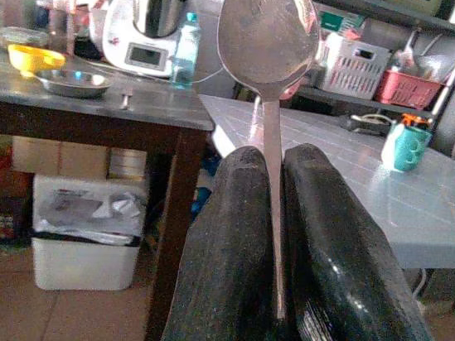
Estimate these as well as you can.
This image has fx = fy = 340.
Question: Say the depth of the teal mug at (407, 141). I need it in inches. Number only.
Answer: 29

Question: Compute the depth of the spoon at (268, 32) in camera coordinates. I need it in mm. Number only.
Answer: 128

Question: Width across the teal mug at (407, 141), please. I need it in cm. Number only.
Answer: 8

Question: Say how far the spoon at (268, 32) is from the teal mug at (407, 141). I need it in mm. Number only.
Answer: 700

